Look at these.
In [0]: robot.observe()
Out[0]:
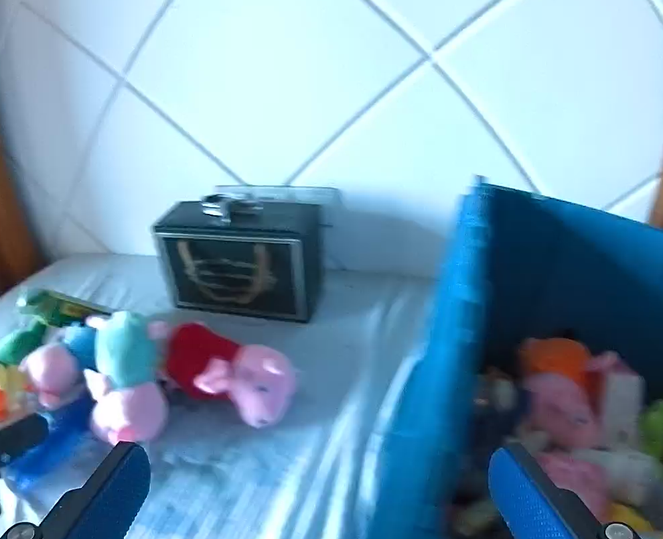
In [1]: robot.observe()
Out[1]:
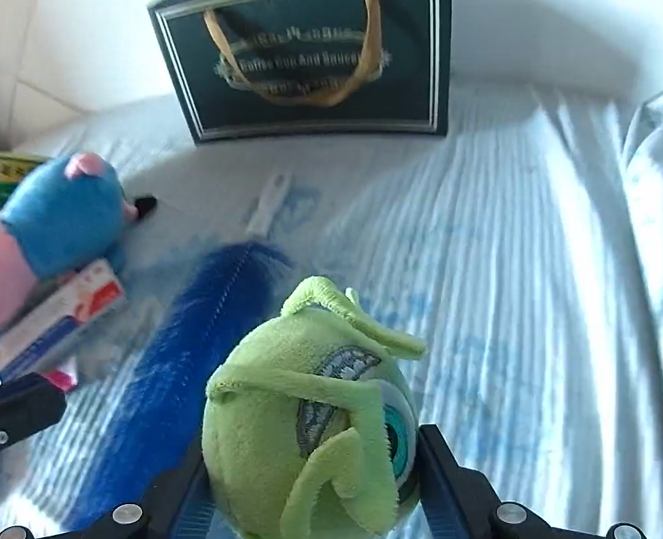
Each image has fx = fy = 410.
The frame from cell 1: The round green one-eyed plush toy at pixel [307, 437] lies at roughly 0.08 meters from the camera.
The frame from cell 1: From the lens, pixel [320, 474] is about 0.08 meters away.
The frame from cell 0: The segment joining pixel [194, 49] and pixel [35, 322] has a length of 0.55 meters.
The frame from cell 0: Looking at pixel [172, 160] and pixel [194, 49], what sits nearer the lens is pixel [194, 49].
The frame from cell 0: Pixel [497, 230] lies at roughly 0.48 meters from the camera.
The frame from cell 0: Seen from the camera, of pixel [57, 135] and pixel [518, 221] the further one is pixel [57, 135].
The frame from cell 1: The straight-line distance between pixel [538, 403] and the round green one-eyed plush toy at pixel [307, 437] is 0.19 meters.
